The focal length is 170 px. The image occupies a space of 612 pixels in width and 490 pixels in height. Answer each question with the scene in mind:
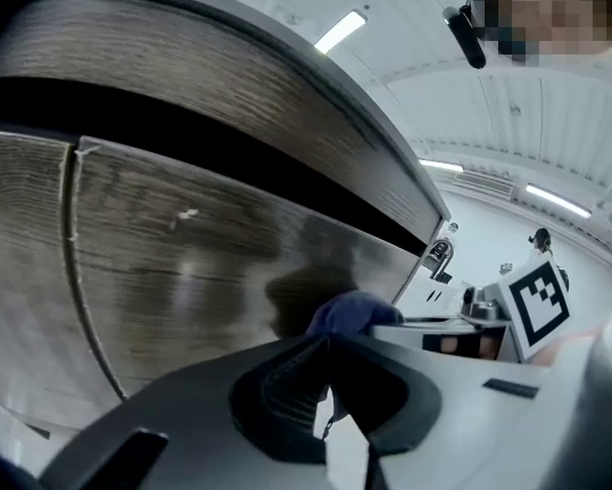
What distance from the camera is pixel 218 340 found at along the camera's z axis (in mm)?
133

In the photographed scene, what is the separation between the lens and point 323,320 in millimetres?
140

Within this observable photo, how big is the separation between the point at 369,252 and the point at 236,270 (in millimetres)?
131

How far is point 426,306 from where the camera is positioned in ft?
3.635

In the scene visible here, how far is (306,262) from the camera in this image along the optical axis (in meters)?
0.141

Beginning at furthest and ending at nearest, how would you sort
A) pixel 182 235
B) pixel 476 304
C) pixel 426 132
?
pixel 426 132 > pixel 476 304 > pixel 182 235

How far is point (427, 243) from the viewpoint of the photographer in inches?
9.18

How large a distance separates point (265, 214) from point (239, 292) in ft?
0.204

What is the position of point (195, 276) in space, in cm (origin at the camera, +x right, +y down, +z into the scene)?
(-7.3, 2.0, 10.3)

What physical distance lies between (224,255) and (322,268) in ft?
0.270

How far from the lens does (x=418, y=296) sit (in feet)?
3.346

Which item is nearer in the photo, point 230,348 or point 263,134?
point 263,134

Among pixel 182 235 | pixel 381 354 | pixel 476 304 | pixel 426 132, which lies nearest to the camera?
pixel 381 354

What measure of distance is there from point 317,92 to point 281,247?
10.3 cm

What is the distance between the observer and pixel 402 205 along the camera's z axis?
16.3 cm

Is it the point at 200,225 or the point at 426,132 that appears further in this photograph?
the point at 426,132

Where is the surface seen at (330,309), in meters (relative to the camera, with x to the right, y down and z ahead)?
(0.021, 0.057, 0.144)

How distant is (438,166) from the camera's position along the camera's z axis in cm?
291.6

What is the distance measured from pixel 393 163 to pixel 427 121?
12.028 feet

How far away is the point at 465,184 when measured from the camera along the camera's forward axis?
114.05 inches

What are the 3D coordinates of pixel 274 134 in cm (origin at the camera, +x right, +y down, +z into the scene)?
(-1.8, -6.0, 8.6)

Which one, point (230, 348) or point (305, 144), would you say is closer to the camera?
point (305, 144)

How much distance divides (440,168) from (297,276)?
4.786 metres
